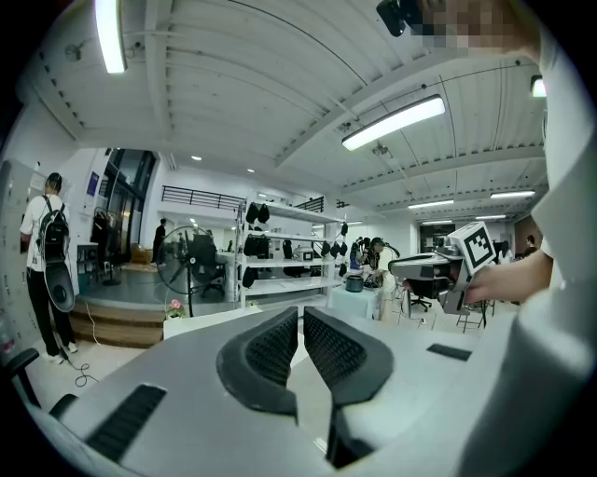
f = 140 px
- Which is nearest the camera out of pixel (379, 128) and pixel (242, 189)?
- pixel (379, 128)
- Is pixel (294, 276) nearer to the camera than pixel (308, 112), or the other way round?
- pixel (308, 112)
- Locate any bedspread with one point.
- not in view
- Find the depth of the table seen at (201, 319).
- 2.4ft
